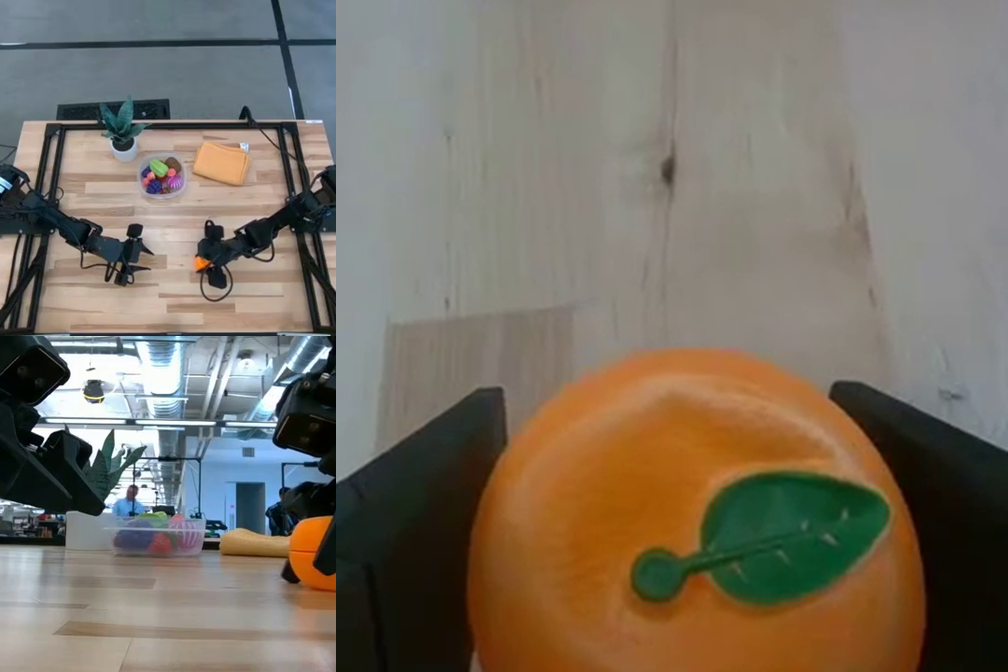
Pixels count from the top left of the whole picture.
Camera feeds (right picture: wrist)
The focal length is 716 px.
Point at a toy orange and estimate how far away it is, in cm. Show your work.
Pixel: (699, 537)
Opposite edges: (477, 515), (910, 515)
Span in pixels = 910 − 477 = 433 px
Real span ≈ 4.5 cm
Depth = focal length × real span ÷ span in pixels = 716 × 4.5 ÷ 433 = 7.4 cm
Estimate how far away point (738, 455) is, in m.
0.07
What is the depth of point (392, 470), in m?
0.08
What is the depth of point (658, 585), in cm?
7.0
